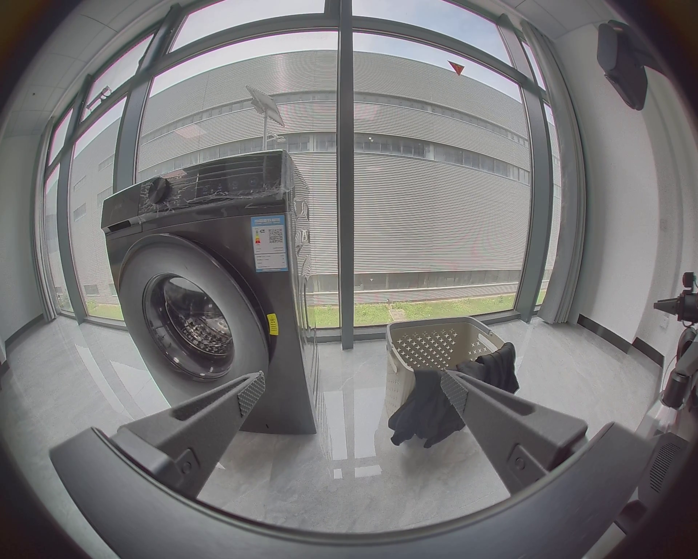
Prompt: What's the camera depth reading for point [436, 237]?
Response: ~105.9 centimeters

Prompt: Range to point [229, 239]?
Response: ~33.1 centimeters

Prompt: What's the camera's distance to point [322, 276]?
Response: ~103.9 centimeters

